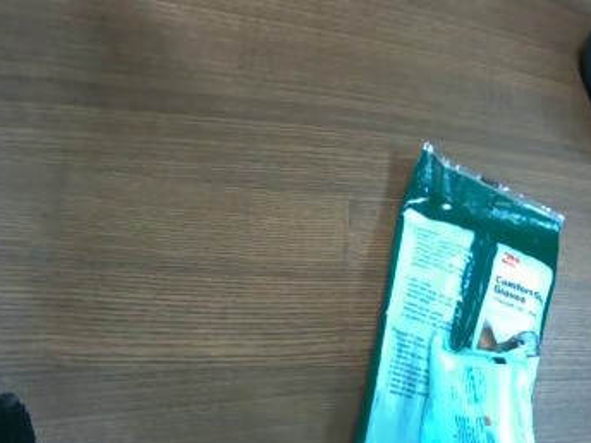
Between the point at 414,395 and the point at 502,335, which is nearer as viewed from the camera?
the point at 414,395

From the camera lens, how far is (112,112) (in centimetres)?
30.7

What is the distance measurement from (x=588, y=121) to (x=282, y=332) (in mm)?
312

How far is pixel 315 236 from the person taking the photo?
33.9 cm

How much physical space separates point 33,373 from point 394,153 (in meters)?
0.245

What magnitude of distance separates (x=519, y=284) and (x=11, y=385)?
0.308m

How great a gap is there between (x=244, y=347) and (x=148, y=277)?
6.5 centimetres

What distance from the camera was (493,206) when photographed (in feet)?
1.242

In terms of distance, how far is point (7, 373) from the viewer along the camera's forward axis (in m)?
0.270

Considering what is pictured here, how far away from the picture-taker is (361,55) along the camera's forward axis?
37.2 cm

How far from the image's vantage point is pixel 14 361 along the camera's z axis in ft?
0.893

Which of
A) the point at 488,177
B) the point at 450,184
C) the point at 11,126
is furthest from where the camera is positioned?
the point at 488,177

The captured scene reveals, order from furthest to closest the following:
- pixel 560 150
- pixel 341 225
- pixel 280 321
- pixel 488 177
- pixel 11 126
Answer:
pixel 560 150, pixel 488 177, pixel 341 225, pixel 280 321, pixel 11 126

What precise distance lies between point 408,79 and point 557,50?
0.154 m

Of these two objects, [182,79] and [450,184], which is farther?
[450,184]

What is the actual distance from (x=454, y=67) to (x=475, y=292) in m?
0.164

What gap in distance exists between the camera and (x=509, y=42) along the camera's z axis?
0.425 meters

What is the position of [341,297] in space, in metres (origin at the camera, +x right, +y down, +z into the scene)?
(0.028, 0.046, 0.339)

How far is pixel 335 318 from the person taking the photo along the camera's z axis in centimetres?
33.5

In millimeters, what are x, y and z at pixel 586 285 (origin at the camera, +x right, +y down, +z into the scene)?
(224, 49, 415)

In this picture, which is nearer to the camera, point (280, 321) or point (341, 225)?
point (280, 321)

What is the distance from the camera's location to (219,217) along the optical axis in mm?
319

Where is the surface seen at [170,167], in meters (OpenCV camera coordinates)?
(-0.069, -0.030, 0.314)
